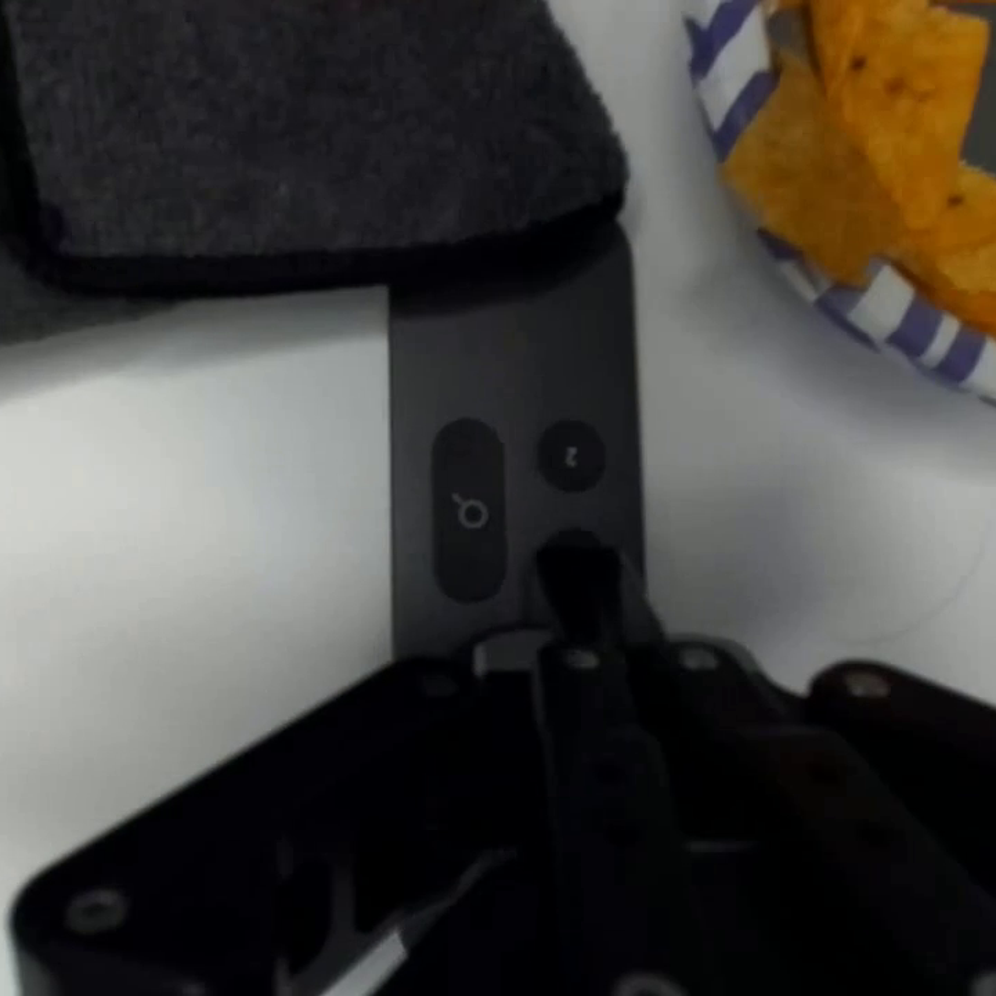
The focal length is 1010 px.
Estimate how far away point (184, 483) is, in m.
0.177
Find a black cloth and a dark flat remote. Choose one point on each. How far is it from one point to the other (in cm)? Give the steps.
Black cloth: at (313, 139), depth ≈ 15.1 cm
Dark flat remote: at (520, 361), depth ≈ 18.3 cm
Offset across the image ≈ 4.5 cm
Depth offset = 18.3 - 15.1 = 3.2 cm
Distance = √(offset across the image² + depth offset²) = √(4.5² + 3.2²) = 5.5 cm
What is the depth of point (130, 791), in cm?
17.1
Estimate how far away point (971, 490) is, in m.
0.198
